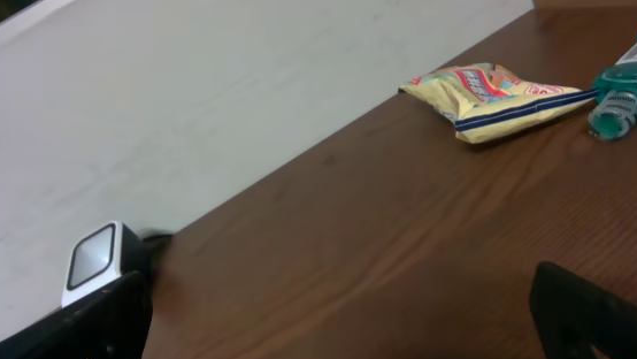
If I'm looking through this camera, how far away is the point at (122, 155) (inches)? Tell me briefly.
22.7 in, roughly.
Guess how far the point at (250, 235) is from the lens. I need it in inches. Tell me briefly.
The point at (250, 235) sits about 20.2 in away.
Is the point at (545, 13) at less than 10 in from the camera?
no
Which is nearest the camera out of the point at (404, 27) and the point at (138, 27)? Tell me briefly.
The point at (138, 27) is nearer the lens.
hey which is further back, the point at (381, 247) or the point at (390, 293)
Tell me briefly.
The point at (381, 247), I'd say.
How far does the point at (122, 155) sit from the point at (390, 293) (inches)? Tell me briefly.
Close to 18.2 in.
